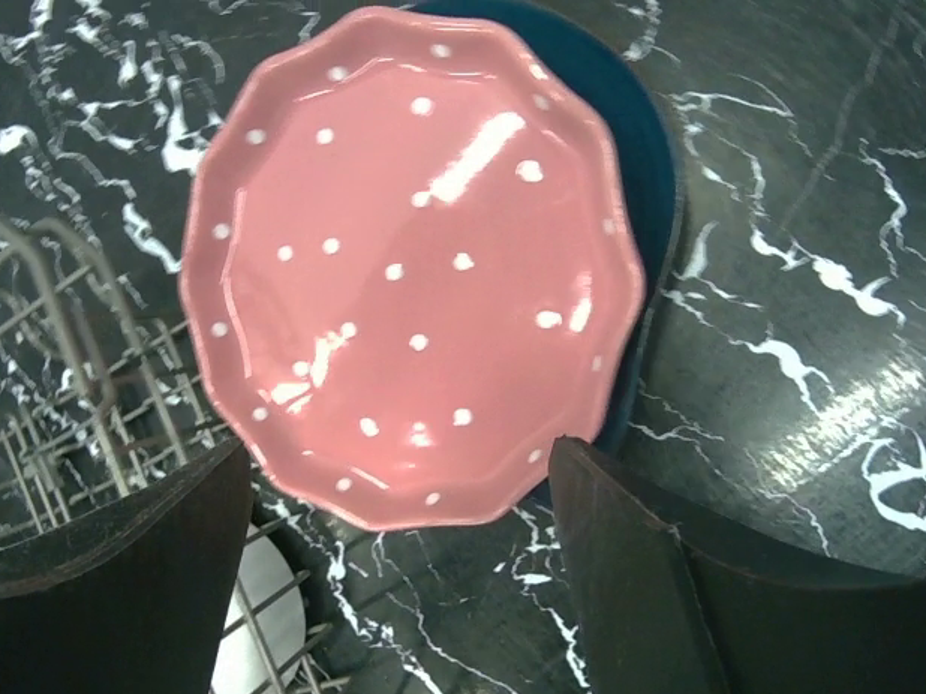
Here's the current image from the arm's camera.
What's the sideways correction so the jaws line up with the dish rack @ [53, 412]? Roughly 21.2 centimeters left.
How far ahead of your fingertips is the dish rack, counting only the way the gripper faces? Estimated 15.6 centimeters.
